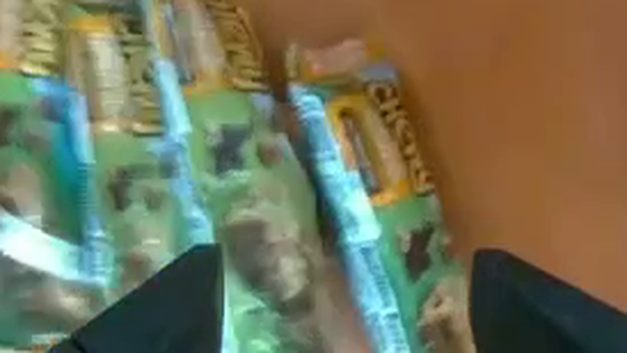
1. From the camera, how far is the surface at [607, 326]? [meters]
0.081 meters, roughly.
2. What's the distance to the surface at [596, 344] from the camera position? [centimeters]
Maybe 7.7 centimeters.
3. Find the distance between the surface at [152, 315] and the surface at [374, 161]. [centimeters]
I'd say 13.1 centimeters.
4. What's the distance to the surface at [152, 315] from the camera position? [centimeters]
Estimated at 8.0 centimeters.
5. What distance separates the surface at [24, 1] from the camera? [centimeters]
Close to 19.0 centimeters.
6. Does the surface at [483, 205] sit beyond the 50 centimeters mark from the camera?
No.
